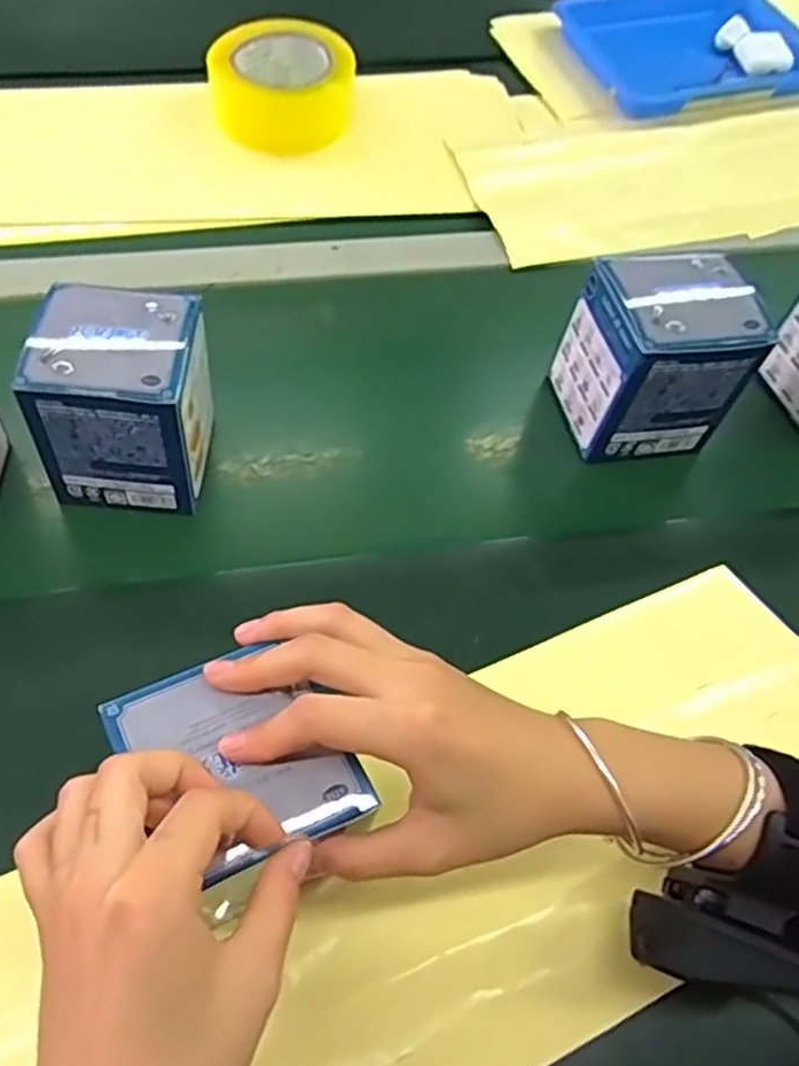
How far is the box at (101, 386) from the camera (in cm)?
42.4
